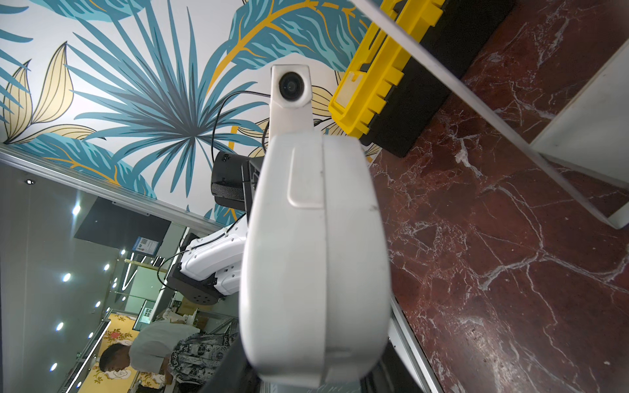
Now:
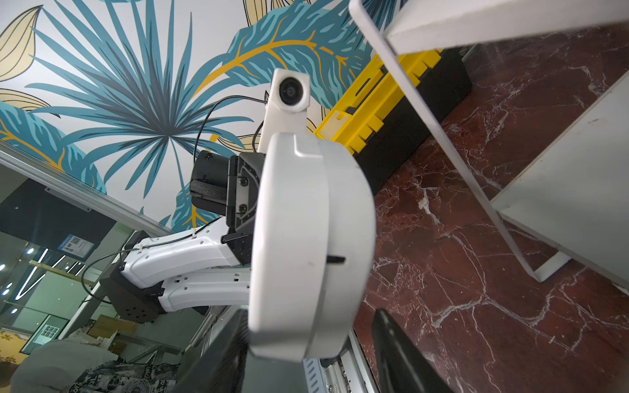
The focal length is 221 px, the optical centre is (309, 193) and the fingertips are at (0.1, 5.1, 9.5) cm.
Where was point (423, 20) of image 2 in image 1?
out of view
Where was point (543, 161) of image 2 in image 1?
[608, 75]
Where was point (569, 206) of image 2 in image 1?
out of view
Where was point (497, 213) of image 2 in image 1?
[542, 156]
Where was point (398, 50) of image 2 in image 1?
out of view
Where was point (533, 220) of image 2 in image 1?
[591, 157]
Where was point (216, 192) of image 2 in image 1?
[235, 193]
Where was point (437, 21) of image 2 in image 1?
out of view
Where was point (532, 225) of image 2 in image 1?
[591, 164]
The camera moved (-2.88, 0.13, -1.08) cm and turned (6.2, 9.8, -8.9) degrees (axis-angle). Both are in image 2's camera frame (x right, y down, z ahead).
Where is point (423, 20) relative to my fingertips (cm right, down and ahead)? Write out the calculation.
Same point in image 1: out of view, so can't triangulate
Depth by eye ~ 9.3 cm
Right of the camera ~ 4.8 cm
Down from the camera ~ -6.8 cm
Offset = (right, down, depth) - fingertips = (4.8, -6.8, 9.3) - (0.1, 5.1, 9.5) = (4.7, -11.9, -0.2) cm
Between the fingers? no
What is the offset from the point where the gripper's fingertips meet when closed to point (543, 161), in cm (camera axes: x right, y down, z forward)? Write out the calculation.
Same point in image 1: (608, 75)
Lens distortion: small
Corrected for the turn = (608, 75) rotated by (-6.2, -9.8, 8.9) degrees = (522, 156)
Shift in x = 522 - 543 = -21 px
Pixels from centre = 522 - 309 = 213 px
Depth = (focal length * move right - pixels from centre * move ahead) / shift = (221 * (-2.88) - 213 * (-1.08)) / (-21) = (-636.48 - (-230.04)) / (-21) = -406.44 / (-21) = 19.4 cm
Right of the camera ~ 20.7 cm
Down from the camera ~ -2.6 cm
Offset = (right, down, depth) - fingertips = (20.7, -2.6, 19.4) - (0.1, 5.1, 9.5) = (20.6, -7.7, 9.9) cm
Between the fingers? no
